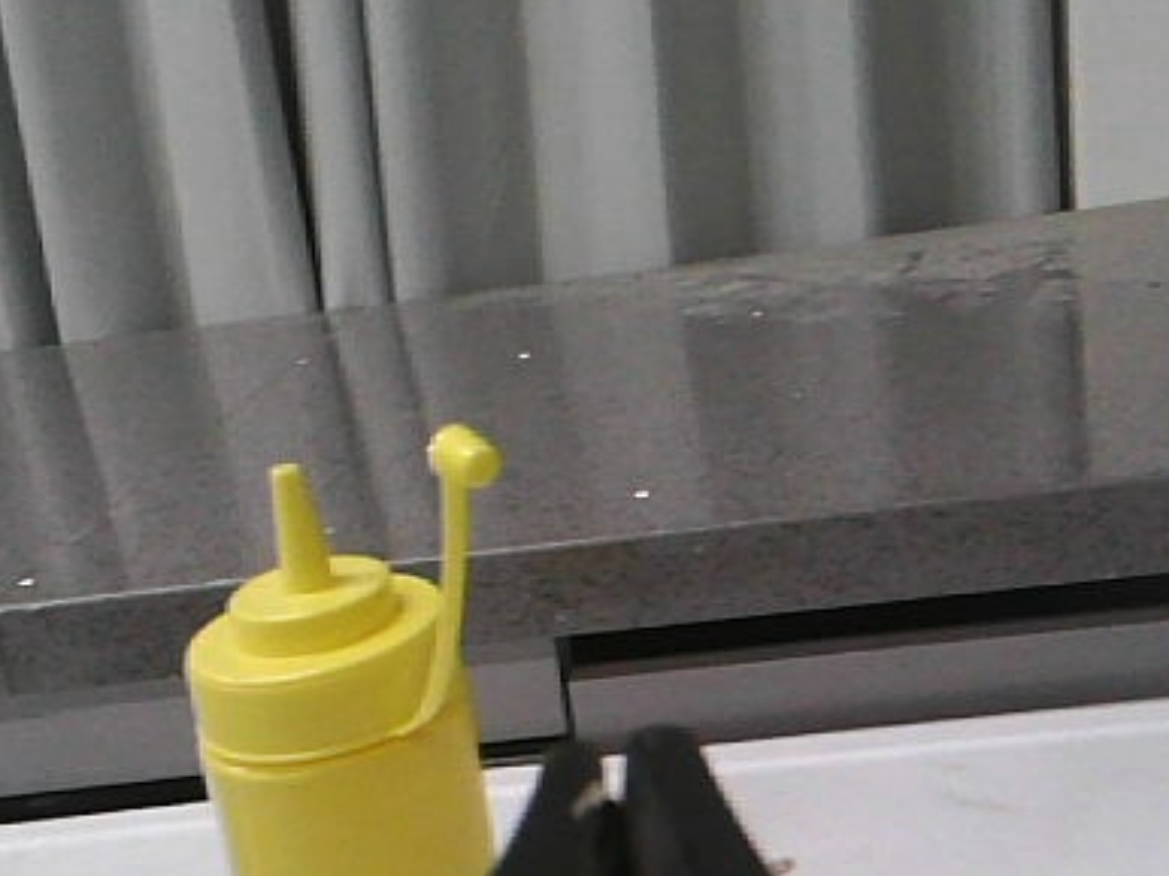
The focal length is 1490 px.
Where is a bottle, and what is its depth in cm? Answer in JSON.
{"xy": [328, 674], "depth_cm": 32.1}
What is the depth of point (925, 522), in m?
0.57
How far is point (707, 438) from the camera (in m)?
0.69
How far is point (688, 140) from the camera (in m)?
1.16
